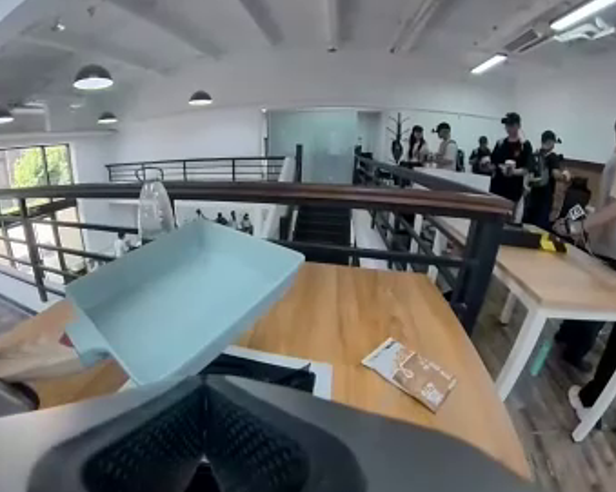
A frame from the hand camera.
Q: Guess how far point (371, 146) is from the lens. Report lengths in centimeters. Use a full sentence.
A: The range from the camera to point (371, 146) is 620 cm.
Q: Depth to point (353, 309), please. Report lengths in centimeters. Use a full sentence.
A: The camera depth at point (353, 309) is 68 cm.
Q: What margin of depth does point (271, 6) have over point (102, 349)? Report lengths in centimeters. Use a full sentence.
A: In this image, point (271, 6) is behind point (102, 349) by roughly 349 cm.
Q: Does point (278, 57) lie farther from the camera than point (84, 13)?
A: yep
Q: How far does the camera sit from point (140, 86)? Report lengths in centimeters. Use a full sentence.
A: Along the camera's viewing axis, point (140, 86) is 510 cm out.
